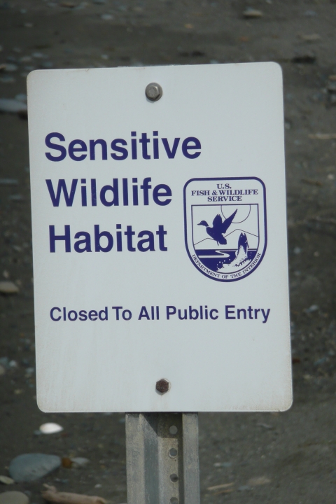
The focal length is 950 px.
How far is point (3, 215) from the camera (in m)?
2.462
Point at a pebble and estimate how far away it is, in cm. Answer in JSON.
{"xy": [33, 466], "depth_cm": 175.3}
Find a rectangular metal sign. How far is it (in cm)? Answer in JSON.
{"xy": [159, 239], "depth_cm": 98.3}
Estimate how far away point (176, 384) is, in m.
0.980
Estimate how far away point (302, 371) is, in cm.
212.0
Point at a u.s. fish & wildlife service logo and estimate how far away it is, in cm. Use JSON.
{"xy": [225, 225], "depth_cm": 97.3}
